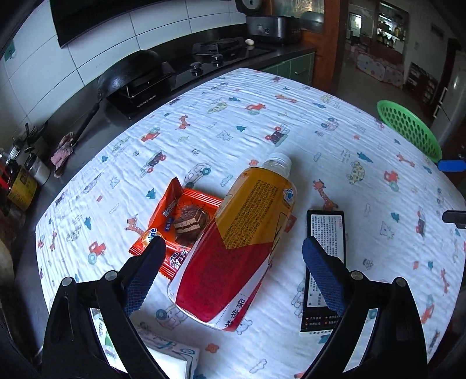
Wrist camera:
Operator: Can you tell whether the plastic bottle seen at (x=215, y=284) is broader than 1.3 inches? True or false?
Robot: True.
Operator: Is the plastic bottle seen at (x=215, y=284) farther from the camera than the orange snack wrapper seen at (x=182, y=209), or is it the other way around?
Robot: orange snack wrapper
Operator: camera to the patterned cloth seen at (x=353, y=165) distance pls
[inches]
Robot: 9.1
